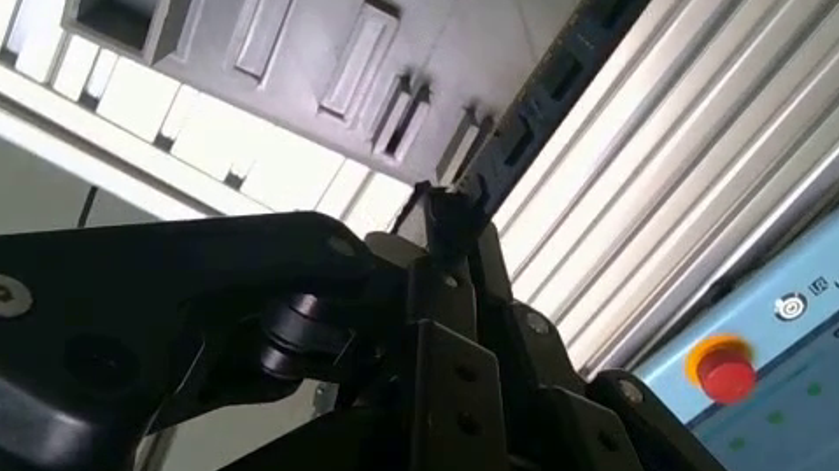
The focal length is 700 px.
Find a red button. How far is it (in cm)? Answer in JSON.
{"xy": [727, 375], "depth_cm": 37.1}
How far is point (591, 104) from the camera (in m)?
0.349
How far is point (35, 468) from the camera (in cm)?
6.6
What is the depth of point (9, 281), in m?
0.074
